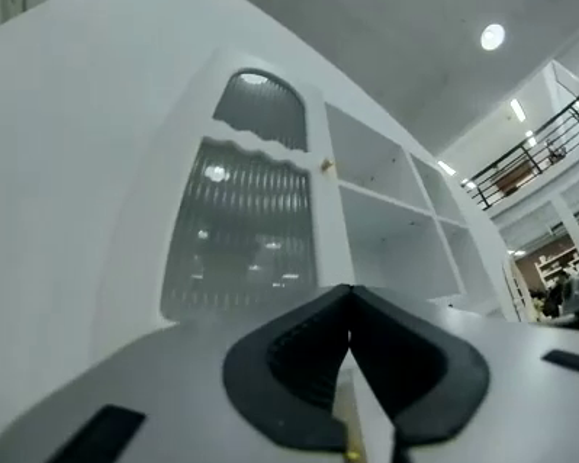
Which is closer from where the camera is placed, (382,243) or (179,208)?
(179,208)

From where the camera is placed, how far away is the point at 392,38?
3.020 meters

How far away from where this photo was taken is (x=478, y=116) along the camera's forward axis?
3.573m

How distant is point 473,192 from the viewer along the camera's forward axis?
12.668 feet

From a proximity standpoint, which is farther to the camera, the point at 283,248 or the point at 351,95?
the point at 351,95

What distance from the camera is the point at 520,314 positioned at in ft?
3.869

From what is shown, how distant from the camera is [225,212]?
0.286 m

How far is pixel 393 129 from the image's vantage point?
1.485m

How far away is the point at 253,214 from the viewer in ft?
0.994

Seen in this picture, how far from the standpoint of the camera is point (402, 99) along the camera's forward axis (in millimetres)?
4222

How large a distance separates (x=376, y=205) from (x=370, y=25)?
4.773 meters

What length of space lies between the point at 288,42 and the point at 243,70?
1.350 metres

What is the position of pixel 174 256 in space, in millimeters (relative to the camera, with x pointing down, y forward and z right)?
(29, 237, -122)

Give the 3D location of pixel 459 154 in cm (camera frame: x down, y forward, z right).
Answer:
(-201.1, 468.8, 471.8)

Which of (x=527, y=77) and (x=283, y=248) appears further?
(x=527, y=77)

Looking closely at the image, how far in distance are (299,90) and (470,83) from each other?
5704mm

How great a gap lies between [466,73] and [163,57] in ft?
18.888

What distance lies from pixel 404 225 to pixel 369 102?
55.18 inches

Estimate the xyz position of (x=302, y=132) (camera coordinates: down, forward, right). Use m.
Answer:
(-0.199, 0.418, 0.021)

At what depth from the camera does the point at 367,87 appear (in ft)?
13.662

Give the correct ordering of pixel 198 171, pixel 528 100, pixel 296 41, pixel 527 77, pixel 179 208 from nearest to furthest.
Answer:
pixel 179 208
pixel 198 171
pixel 296 41
pixel 527 77
pixel 528 100

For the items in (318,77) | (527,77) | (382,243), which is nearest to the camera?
(382,243)

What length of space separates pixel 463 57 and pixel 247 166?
5.699m
